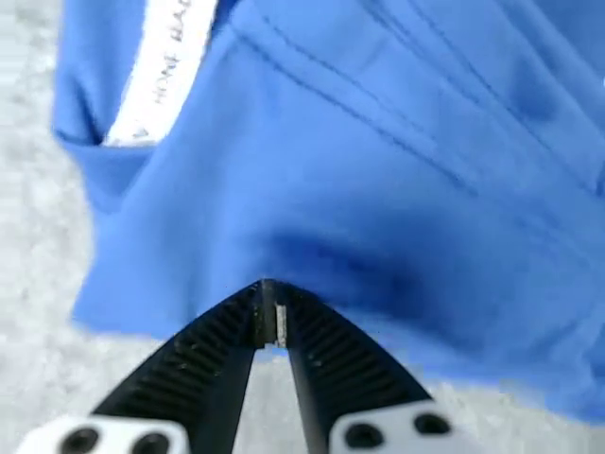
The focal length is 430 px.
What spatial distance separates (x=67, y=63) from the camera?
107mm

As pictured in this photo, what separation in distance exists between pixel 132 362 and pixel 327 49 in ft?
0.396

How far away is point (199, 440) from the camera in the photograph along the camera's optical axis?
75 millimetres

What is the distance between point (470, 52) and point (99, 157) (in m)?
0.098

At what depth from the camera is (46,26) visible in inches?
4.31

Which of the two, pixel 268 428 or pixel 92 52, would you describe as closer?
pixel 92 52

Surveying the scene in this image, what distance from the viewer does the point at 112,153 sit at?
11.3 centimetres

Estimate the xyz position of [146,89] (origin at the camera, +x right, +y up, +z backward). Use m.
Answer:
(-0.036, 0.033, -0.107)

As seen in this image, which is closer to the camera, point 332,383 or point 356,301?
point 332,383

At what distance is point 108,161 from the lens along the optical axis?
0.373 ft

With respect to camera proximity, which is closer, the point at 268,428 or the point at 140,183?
the point at 140,183

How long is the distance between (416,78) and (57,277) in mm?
124

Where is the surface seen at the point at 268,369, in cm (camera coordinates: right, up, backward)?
(-0.7, -5.2, -15.1)

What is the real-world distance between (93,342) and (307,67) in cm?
11.5

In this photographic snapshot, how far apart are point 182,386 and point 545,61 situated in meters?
0.117

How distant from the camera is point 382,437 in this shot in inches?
2.85

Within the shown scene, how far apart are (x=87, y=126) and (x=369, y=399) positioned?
9.4 cm

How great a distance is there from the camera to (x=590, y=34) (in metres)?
0.108

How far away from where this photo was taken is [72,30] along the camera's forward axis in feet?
0.344

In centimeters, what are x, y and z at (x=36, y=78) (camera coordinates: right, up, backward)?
(-6.8, 3.8, -11.5)

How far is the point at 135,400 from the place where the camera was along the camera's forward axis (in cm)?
8.3
